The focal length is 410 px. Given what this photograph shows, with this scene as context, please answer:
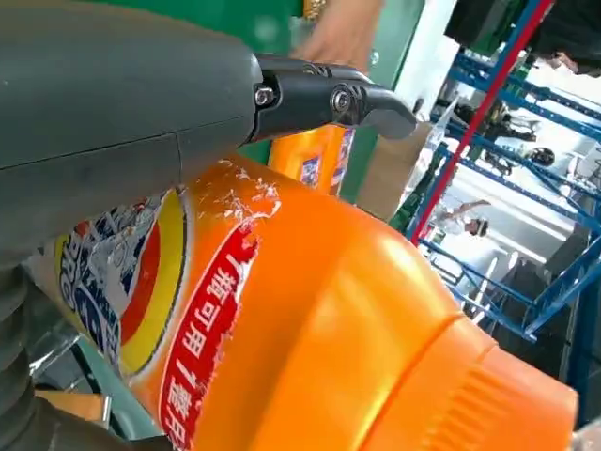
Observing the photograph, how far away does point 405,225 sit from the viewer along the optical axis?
244.8 cm

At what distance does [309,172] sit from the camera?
527 mm

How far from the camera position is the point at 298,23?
0.45m

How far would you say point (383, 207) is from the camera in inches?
39.33

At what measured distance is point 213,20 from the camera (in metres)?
0.35

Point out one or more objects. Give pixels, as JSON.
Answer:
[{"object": "labelled bottle", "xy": [319, 329]}]
